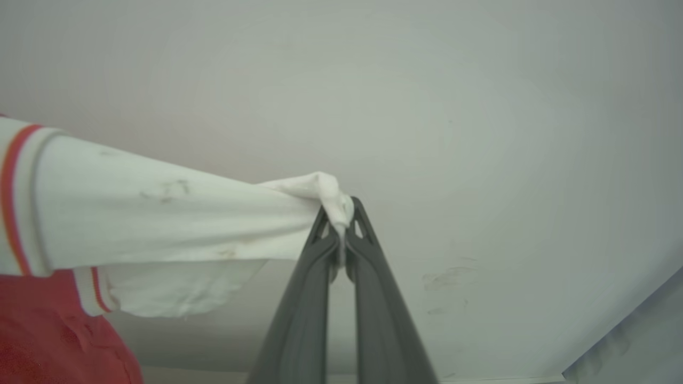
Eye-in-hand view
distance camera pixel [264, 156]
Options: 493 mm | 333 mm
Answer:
333 mm
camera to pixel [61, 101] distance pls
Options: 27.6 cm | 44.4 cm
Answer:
27.6 cm
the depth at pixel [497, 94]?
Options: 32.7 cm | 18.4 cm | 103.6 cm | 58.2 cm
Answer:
32.7 cm
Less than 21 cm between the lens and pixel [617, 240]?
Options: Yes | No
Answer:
No
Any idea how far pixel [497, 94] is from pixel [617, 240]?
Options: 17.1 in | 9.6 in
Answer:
17.1 in
